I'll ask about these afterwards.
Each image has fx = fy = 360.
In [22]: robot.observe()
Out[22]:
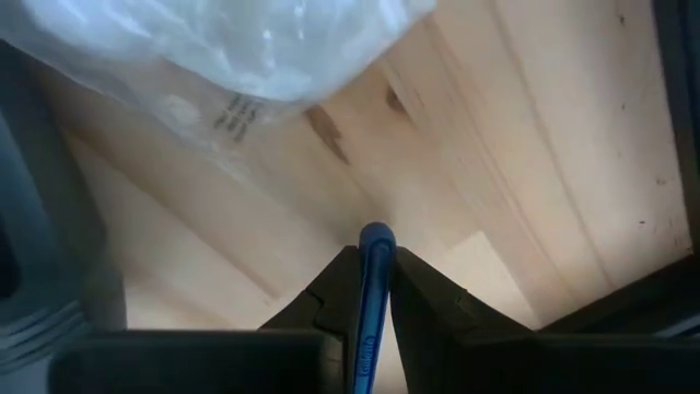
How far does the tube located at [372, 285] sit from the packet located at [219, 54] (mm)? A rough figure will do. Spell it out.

Seventy-one millimetres.

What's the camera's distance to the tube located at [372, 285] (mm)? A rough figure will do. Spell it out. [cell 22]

One hundred three millimetres.

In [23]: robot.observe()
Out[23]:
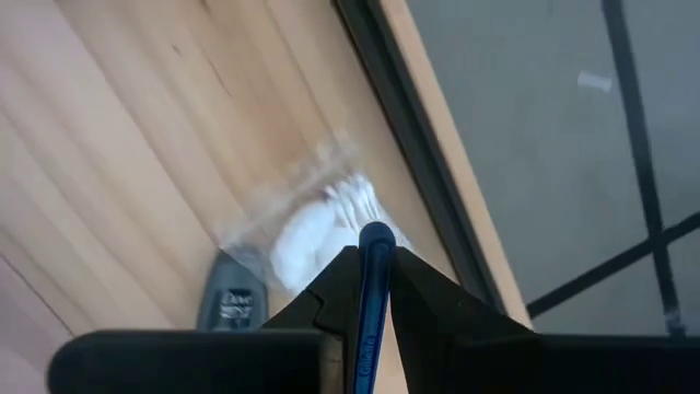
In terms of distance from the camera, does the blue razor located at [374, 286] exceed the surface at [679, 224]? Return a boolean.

False

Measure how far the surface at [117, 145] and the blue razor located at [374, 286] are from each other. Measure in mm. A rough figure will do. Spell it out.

One hundred seventy-six millimetres.

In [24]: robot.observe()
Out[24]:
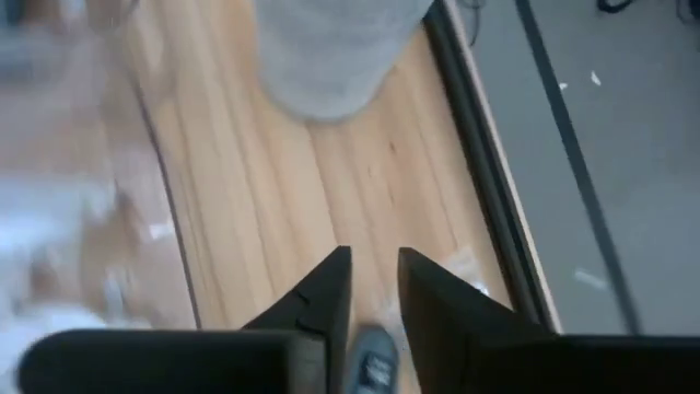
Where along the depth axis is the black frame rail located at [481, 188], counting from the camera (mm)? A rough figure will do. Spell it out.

Three hundred three millimetres.

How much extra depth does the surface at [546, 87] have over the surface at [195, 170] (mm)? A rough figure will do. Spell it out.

One thousand one hundred twenty-nine millimetres.

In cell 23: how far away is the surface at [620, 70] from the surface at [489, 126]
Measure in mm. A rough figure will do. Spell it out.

Five hundred ten millimetres.

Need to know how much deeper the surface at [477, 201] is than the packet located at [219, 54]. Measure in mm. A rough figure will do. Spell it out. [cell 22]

Forty-eight millimetres.

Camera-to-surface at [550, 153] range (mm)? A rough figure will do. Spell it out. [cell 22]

One hundred nine millimetres.

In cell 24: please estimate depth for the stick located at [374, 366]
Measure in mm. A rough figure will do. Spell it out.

Two hundred forty-two millimetres.

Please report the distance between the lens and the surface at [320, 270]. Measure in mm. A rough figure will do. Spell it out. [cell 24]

Eighty-seven millimetres.

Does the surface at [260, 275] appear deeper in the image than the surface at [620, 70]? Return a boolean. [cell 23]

False

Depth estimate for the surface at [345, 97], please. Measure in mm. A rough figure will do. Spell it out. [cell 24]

Two hundred forty millimetres.

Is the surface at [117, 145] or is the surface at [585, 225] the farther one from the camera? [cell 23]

The surface at [585, 225].

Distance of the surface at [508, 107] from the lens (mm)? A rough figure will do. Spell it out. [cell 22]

One hundred millimetres.

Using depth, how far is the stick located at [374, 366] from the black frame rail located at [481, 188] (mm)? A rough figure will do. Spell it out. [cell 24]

One hundred sixty-nine millimetres.

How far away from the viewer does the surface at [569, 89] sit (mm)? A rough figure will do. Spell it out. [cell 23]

One thousand one hundred seventy-seven millimetres.

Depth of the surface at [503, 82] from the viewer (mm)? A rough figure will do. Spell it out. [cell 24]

One thousand three hundred fifty-one millimetres.

